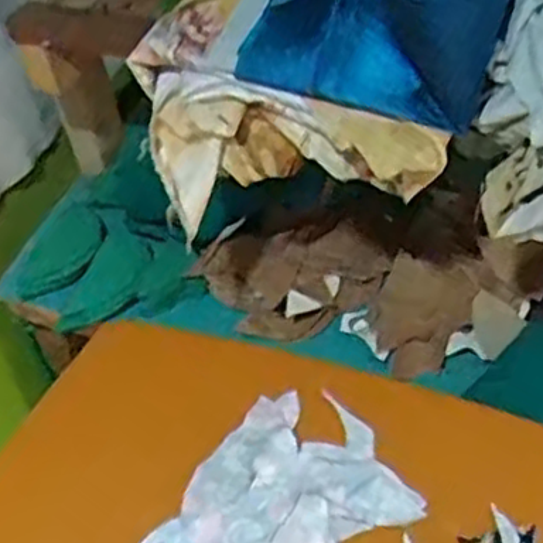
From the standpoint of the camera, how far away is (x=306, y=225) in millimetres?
930

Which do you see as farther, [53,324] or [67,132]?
[67,132]

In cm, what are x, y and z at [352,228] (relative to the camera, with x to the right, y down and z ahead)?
(8.4, -4.5, 90.5)

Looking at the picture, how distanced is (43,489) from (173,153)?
0.400 metres

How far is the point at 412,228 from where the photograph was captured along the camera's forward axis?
0.887 meters

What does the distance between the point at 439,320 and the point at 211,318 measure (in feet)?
0.726

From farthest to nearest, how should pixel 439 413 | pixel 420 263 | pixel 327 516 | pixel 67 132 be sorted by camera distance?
pixel 67 132, pixel 420 263, pixel 439 413, pixel 327 516

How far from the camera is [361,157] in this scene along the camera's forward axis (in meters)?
0.630

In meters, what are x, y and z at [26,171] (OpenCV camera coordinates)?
(-0.277, -0.113, 1.015)

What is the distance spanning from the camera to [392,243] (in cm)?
88.4

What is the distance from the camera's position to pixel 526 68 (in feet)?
1.911

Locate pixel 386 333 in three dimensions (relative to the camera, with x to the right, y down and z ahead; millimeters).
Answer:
(110, 58, 835)

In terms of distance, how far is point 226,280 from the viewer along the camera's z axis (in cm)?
86.2

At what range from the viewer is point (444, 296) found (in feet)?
2.707

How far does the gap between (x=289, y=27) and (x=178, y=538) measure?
0.368 meters

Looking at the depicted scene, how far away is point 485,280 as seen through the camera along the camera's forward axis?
81.0cm

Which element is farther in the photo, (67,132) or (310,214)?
(67,132)

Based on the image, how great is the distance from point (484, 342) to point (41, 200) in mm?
547

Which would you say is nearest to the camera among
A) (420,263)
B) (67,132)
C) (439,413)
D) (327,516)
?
(327,516)

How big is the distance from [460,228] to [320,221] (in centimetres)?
15.1

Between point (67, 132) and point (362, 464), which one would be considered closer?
point (362, 464)

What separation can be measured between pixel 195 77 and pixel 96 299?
1.095 feet

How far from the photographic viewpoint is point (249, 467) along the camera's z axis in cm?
62.9
